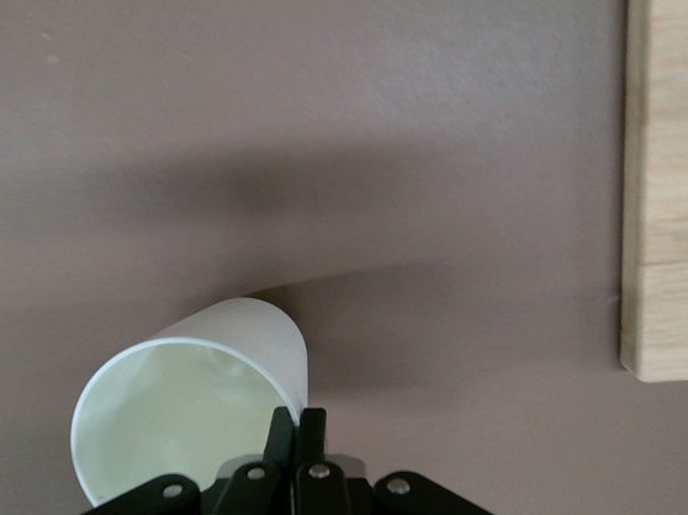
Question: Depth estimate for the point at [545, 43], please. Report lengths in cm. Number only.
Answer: 19.5

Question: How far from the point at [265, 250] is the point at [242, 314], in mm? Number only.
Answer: 44

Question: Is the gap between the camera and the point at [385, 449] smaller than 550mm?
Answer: yep

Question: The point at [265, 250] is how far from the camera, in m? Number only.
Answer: 0.221

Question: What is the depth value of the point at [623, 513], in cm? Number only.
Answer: 24.8

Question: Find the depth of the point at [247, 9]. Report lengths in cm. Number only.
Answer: 19.6

